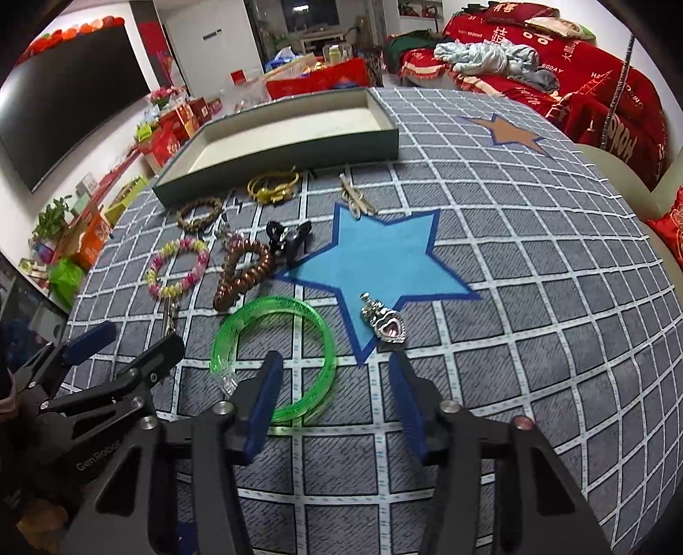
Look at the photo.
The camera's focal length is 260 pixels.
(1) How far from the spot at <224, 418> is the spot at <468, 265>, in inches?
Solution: 6.7 in
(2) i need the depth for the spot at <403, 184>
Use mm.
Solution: 222 mm
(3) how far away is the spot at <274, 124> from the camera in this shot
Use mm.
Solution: 355 mm
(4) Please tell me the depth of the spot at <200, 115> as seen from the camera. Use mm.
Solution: 2108 mm
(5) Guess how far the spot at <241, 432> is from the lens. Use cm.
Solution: 6.9 cm
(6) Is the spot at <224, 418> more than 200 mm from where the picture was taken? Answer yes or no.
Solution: No
